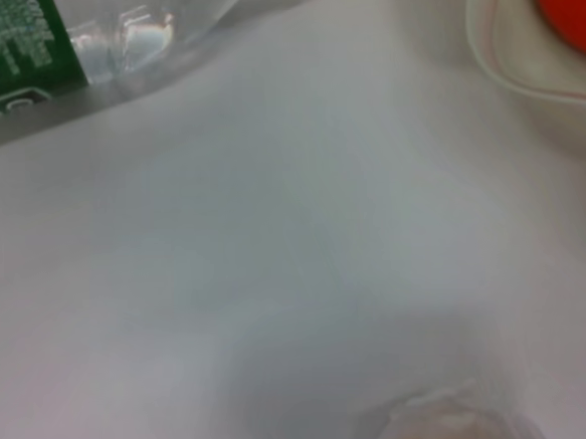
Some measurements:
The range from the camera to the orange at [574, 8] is 23 cm.
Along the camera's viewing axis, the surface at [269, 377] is 21 cm out.
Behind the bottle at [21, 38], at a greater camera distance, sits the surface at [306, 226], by 4 cm.
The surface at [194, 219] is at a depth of 22 cm.
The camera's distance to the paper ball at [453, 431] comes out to 21 cm.
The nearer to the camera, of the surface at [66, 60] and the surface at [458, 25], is the surface at [66, 60].
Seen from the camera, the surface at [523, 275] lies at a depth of 23 cm.
